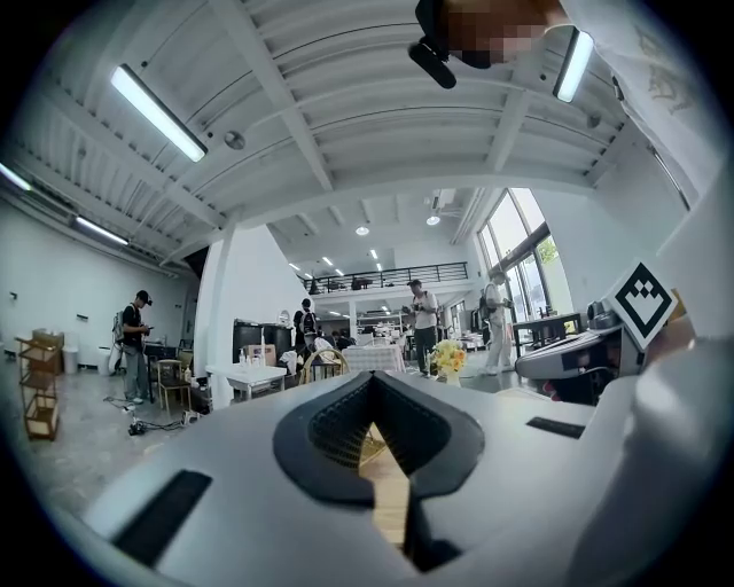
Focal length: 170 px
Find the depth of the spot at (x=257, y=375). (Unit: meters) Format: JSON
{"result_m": 1.3}

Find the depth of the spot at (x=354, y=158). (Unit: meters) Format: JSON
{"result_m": 1.6}

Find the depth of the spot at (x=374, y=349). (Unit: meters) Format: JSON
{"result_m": 1.9}

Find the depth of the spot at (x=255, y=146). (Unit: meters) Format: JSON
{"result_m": 1.2}

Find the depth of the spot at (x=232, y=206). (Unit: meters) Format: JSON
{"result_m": 2.0}

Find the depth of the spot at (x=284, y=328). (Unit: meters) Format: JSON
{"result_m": 3.1}

